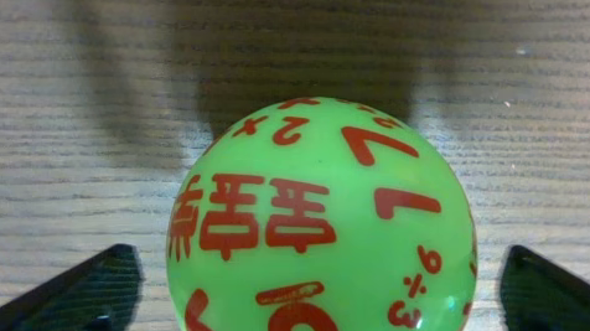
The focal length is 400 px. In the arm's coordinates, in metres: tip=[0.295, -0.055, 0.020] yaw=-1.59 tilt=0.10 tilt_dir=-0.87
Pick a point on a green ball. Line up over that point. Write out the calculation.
Green ball: pixel (322, 223)
Spot straight below the gripper: (302, 192)
Offset right in the image ≈ 0.000 m
Offset up in the image ≈ 0.029 m (measured in the arm's xy plane; from this camera angle, the point appears below the landing spot)
Image right, in the arm's axes = (cos(yaw), sin(yaw)) = (cos(-1.59), sin(-1.59)) = (-0.019, -1.000)
Image up, in the arm's axes = (-sin(yaw), cos(yaw)) = (1.000, -0.019)
Move = offset right × image right + offset up × image up = 0.000 × (-0.019, -1.000) + 0.029 × (1.000, -0.019) = (0.029, -0.001) m
Goal = tip + move = (0.295, -0.055) + (0.029, -0.001) = (0.324, -0.056) m
Distance to move = √(0.029² + (-0.001)²) = 0.029 m
Lined up before the move (within 0.02 m)? 0.029 ≥ 0.02, so no
